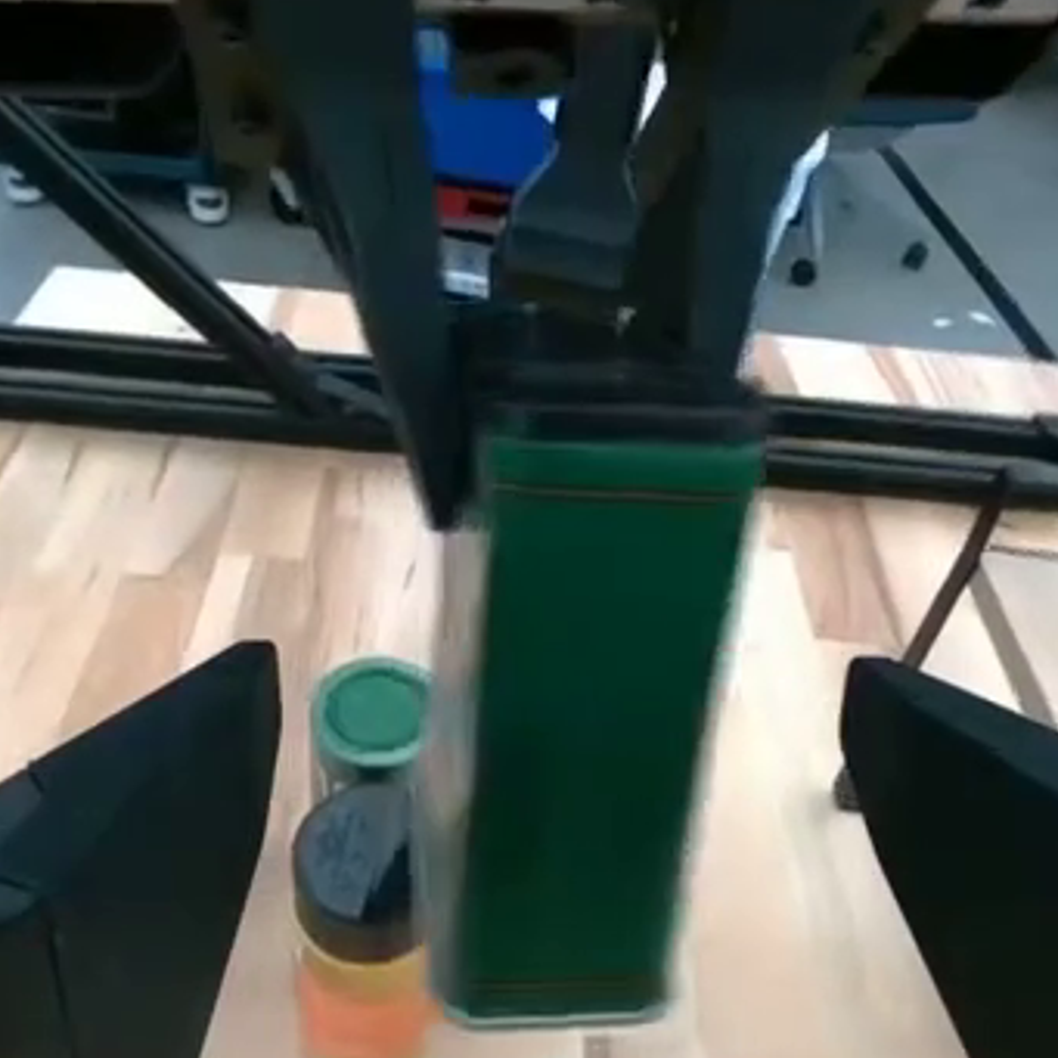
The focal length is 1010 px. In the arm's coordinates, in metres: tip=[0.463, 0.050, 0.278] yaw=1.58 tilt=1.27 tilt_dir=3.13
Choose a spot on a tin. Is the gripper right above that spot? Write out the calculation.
Tin: pixel (609, 718)
Spot straight below the gripper: (569, 693)
Offset right in the image ≈ 0.004 m
Offset up in the image ≈ -0.003 m
Image right, in the arm's axes = (cos(yaw), sin(yaw)) = (cos(1.58), sin(1.58)) = (-0.009, 1.000)
Image up, in the arm's axes = (-sin(yaw), cos(yaw)) = (-1.000, -0.009)
Move = offset right × image right + offset up × image up = 0.004 × (-0.009, 1.000) + (-0.003) × (-1.000, -0.009) = (0.003, 0.004) m
Target = tip + move = (0.463, 0.050) + (0.003, 0.004) = (0.466, 0.054) m
Distance to move = √(0.003² + 0.004²) = 0.005 m
Lined up (within 0.02 m)? 0.005 < 0.02, so yes
